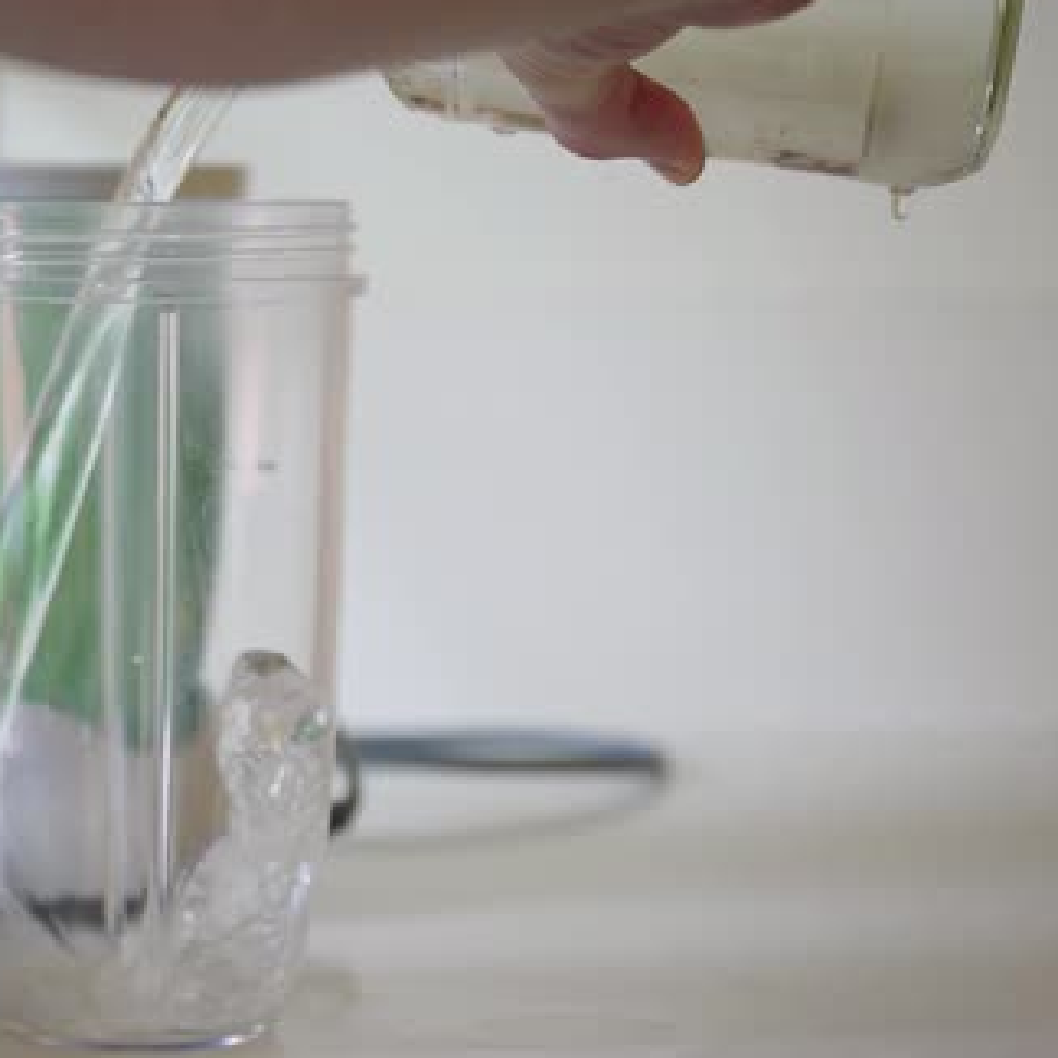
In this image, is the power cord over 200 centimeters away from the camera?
Nope.
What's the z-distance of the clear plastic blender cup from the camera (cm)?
91.4 centimeters.
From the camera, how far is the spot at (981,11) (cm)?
86.1 centimeters.
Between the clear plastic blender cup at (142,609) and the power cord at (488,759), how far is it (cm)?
38.1 centimeters.
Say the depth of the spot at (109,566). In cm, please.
91.5 centimeters.
